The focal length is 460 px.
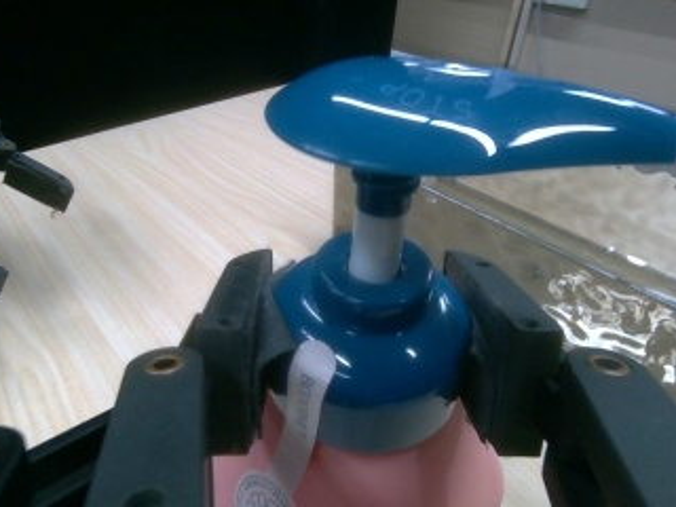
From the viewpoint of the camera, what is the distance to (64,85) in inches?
33.29

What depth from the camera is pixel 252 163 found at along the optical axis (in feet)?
1.441

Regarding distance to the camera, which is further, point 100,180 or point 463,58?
point 463,58

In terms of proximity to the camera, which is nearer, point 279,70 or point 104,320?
point 104,320

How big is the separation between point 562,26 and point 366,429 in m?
1.681

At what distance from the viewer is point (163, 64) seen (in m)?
1.012

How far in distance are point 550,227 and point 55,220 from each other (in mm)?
393

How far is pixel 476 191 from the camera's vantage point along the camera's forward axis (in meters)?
0.414

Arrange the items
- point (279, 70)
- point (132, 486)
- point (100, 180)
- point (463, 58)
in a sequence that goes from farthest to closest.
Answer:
point (463, 58) > point (279, 70) > point (100, 180) > point (132, 486)

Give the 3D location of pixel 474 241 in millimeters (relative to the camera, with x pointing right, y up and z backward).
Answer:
(73, 6, -253)

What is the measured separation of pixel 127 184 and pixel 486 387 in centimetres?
39.5

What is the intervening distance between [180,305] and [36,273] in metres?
0.110

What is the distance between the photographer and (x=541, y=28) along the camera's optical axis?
147.2 centimetres

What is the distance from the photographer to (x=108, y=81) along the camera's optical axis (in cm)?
91.9

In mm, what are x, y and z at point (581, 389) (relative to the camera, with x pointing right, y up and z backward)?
(32, -18, -62)

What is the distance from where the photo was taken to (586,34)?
139.7 cm

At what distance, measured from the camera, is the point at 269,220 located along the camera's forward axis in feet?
1.201
